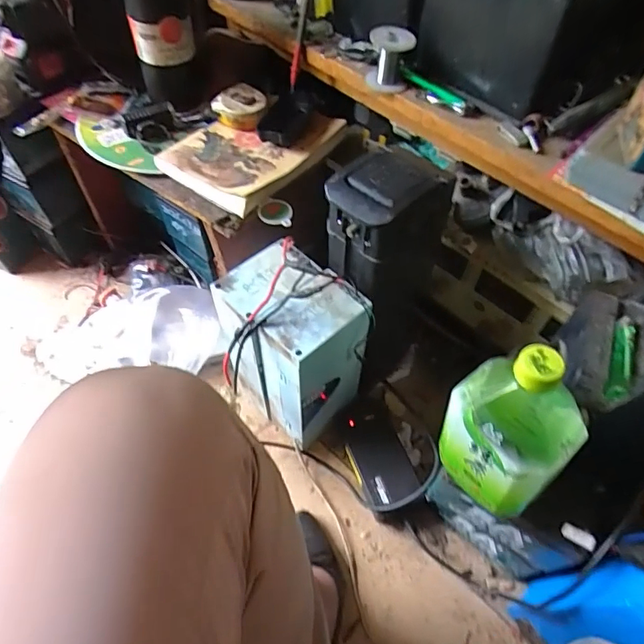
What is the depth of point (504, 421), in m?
0.355
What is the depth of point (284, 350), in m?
0.537
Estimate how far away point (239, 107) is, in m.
0.631
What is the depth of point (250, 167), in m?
0.619
